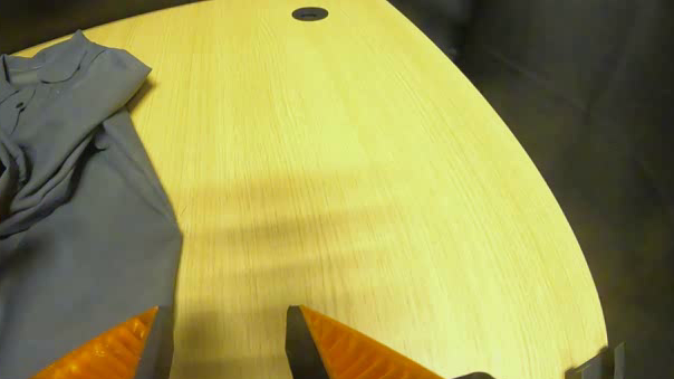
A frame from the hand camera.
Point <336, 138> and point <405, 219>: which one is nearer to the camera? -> point <405, 219>
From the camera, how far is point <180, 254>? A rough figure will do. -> 249 millimetres
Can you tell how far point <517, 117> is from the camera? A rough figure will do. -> 572 millimetres
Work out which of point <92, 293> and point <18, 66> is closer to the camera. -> point <92, 293>
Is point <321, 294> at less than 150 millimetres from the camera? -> no
